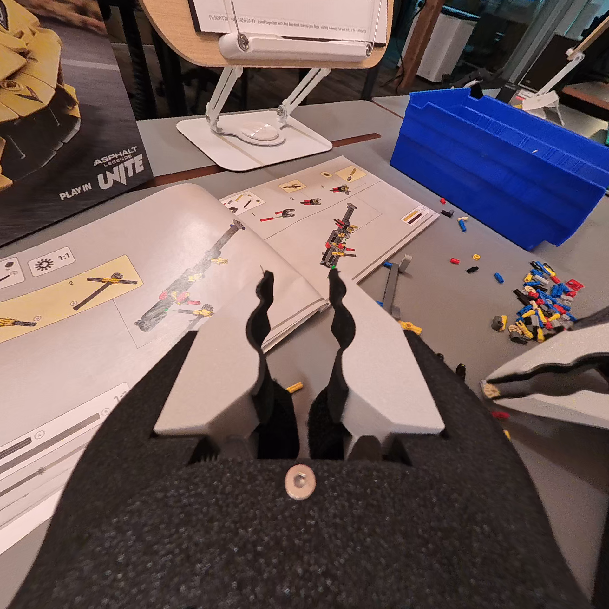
closer one (the point at (173, 219), the point at (120, 38)) ... the point at (173, 219)
farther target (the point at (6, 428), the point at (465, 260)) ... the point at (465, 260)
closer to viewer the point at (490, 338) vs the point at (0, 436) ... the point at (0, 436)
